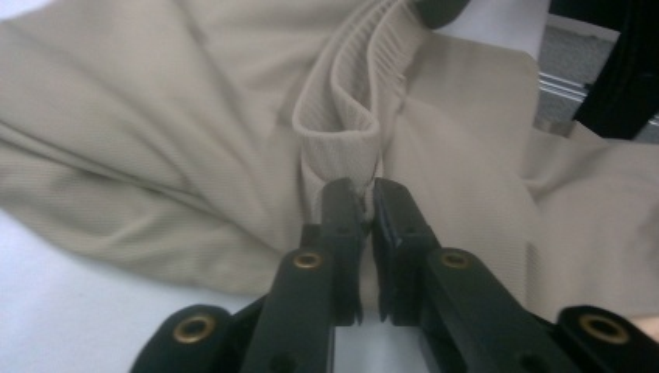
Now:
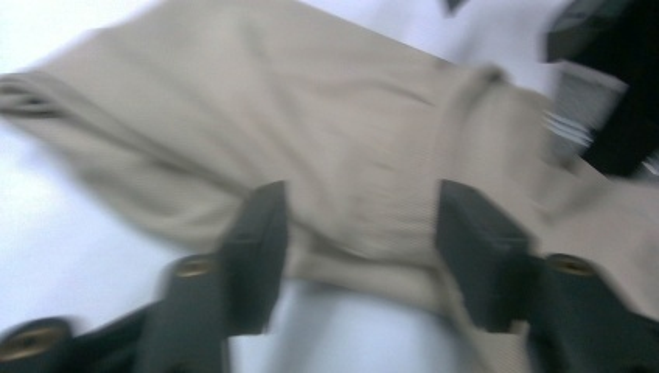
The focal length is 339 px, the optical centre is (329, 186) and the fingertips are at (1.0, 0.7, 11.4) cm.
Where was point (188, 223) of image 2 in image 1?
[124, 240]
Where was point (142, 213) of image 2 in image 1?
[71, 235]
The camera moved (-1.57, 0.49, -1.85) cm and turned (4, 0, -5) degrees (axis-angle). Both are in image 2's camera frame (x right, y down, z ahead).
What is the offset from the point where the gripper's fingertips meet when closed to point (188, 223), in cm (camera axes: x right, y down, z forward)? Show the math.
In image 1: (124, 240)
Lens distortion: small
Corrected for the turn = (124, 240) rotated by (-4, 0, 5) degrees = (117, 246)
Parallax in x = 117 - 188 = -71 px
Pixels from centre = 117 - 329 = -212 px
Depth = (focal length * move right - pixels from centre * move ahead) / parallax = (339 * (-1.57) - (-212) * (-1.85)) / (-71) = (-532.23 - 392.2) / (-71) = -924.43 / (-71) = 13.0 cm
Right of the camera = (x - centre x) * depth / focal length = (188 - 329) * 13.0 / 339 = -5.4 cm
Down from the camera = (y - centre y) * depth / focal length = (223 - 186) * 13.0 / 339 = 1.4 cm
From the fingertips = (right, down, depth) - fingertips = (-5.4, 1.4, 13.0) - (1.0, 0.7, 11.4) = (-6.4, 0.7, 1.6) cm
If I closed now, would that point be between the fingertips? no
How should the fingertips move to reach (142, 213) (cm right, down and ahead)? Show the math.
In image 1: (71, 235)
Lens distortion: small
Corrected for the turn = (71, 235) rotated by (-4, 0, 5) degrees = (64, 236)
Parallax in x = 64 - 142 = -78 px
Pixels from centre = 64 - 329 = -265 px
Depth = (focal length * move right - pixels from centre * move ahead) / parallax = (339 * (-1.57) - (-265) * (-1.85)) / (-78) = (-532.23 - 490.25) / (-78) = -1022.48 / (-78) = 13.1 cm
Right of the camera = (x - centre x) * depth / focal length = (142 - 329) * 13.1 / 339 = -7.2 cm
Down from the camera = (y - centre y) * depth / focal length = (213 - 186) * 13.1 / 339 = 1.0 cm
From the fingertips = (right, down, depth) - fingertips = (-7.2, 1.0, 13.1) - (1.0, 0.7, 11.4) = (-8.2, 0.3, 1.7) cm
If I closed now, would that point be between the fingertips? no
